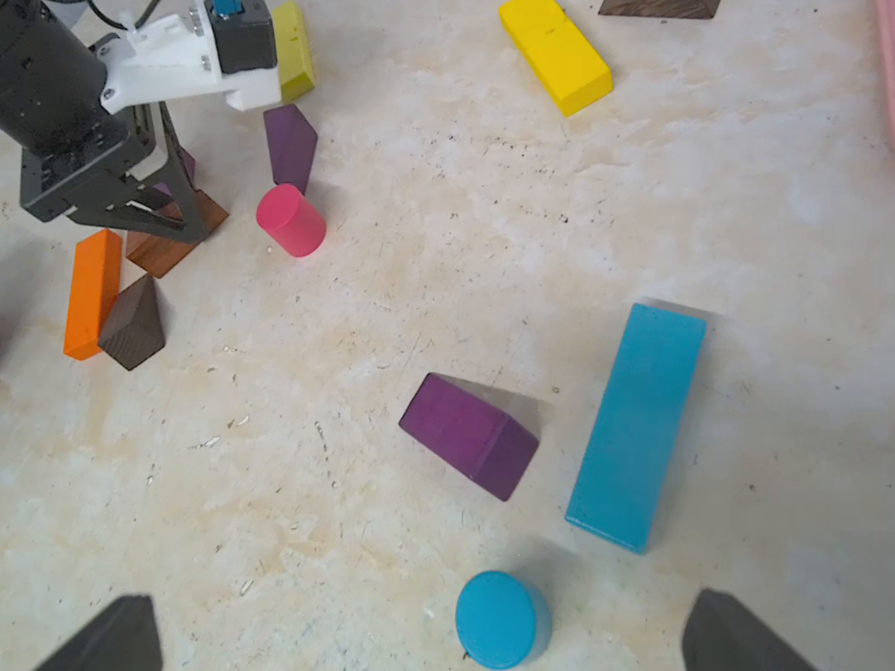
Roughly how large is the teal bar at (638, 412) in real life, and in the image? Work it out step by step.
Physical span ≈ 8.8 cm
Edge pixels: (603, 538), (668, 311)
Span in pixels = sqrt((668 - 603)^2 + (538 - 311)^2) = 236 px
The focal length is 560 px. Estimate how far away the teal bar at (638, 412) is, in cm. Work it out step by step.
Distance = focal length * physical span / span in pixels = 560 * 8.8 / 236 = 20.9 cm
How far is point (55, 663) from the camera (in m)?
0.074
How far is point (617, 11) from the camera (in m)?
0.322
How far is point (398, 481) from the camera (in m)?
0.258
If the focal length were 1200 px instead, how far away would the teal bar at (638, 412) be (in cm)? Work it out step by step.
Distance = focal length * physical span / span in pixels = 1200 * 8.8 / 236 = 44.7 cm
